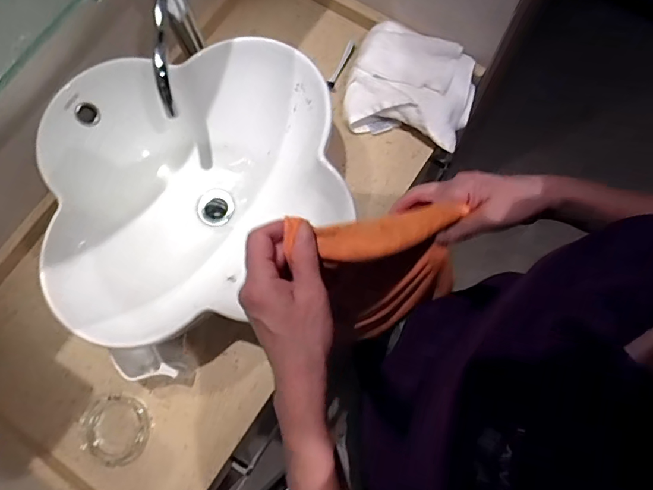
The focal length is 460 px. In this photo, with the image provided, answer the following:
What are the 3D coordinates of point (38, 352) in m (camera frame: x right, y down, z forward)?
(-0.486, 0.181, 0.772)

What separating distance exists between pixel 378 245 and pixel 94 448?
23.44 inches

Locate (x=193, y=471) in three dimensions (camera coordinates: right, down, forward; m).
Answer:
(-0.209, 0.356, 0.719)

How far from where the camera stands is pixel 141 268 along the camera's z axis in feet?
2.353

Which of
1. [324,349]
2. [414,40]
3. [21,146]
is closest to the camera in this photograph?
[324,349]

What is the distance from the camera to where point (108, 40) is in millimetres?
754

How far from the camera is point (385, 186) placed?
84.9 cm

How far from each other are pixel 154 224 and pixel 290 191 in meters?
0.234

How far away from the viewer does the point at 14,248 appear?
762 mm

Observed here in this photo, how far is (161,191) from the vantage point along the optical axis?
0.757 m

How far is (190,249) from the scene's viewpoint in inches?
29.98

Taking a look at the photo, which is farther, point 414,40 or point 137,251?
point 414,40

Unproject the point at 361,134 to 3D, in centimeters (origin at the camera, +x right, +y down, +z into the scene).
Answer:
(6.6, -20.9, 86.1)

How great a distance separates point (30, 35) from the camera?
26.22 inches

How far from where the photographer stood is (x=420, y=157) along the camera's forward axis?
854 millimetres

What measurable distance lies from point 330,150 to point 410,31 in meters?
0.259

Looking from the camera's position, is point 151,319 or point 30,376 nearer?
point 151,319

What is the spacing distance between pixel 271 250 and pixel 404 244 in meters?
0.138

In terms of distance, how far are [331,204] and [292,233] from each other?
0.420 m

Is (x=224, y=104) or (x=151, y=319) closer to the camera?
(x=151, y=319)

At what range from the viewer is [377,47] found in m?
0.829

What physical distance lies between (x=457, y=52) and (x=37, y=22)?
2.217ft

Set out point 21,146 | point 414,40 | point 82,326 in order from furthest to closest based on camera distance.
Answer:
point 414,40 → point 21,146 → point 82,326
